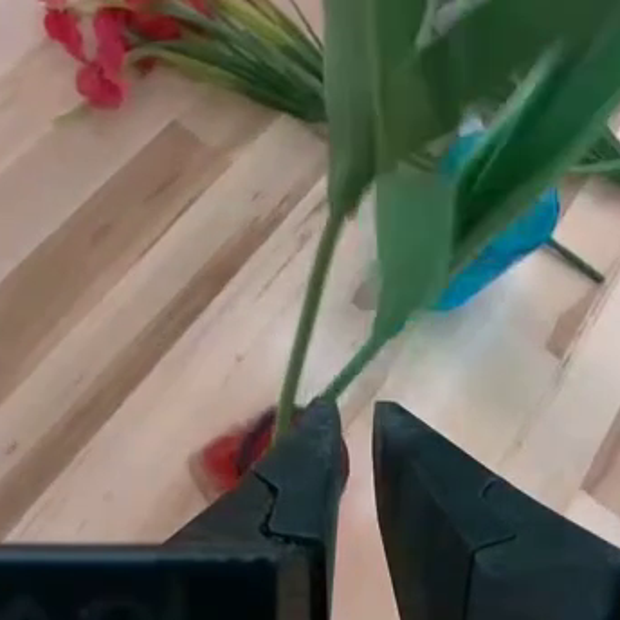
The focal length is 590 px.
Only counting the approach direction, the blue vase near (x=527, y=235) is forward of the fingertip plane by 0.164 m.
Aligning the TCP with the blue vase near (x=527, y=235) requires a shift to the right.
